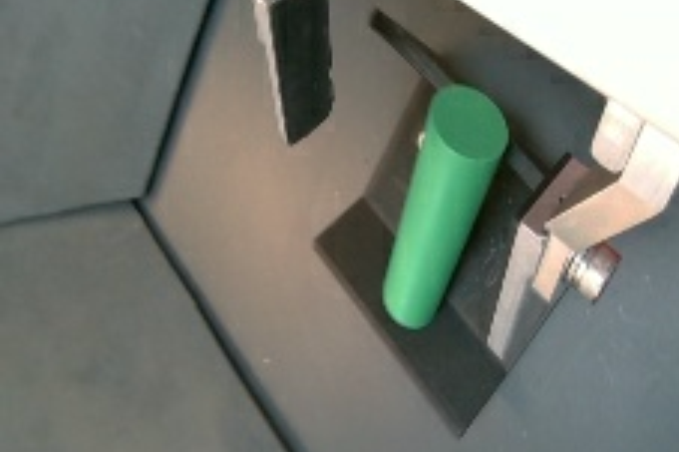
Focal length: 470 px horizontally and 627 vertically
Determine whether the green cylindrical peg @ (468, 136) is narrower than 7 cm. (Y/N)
Y

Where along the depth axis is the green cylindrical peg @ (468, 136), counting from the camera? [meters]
0.182

